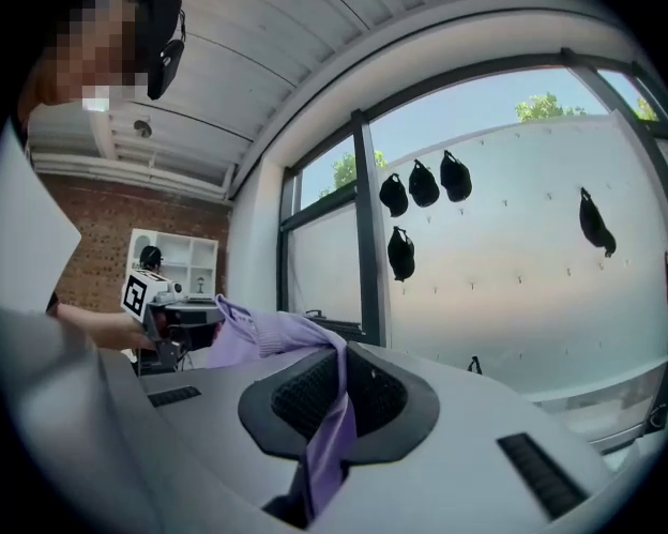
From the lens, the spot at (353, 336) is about 81.4 centimetres away.
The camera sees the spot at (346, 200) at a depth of 94.6 centimetres.
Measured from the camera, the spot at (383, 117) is 86.6 centimetres away.
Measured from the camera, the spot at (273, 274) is 138.0 centimetres away.
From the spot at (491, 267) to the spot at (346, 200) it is 82.8 centimetres.
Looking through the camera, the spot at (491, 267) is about 46.7 centimetres away.
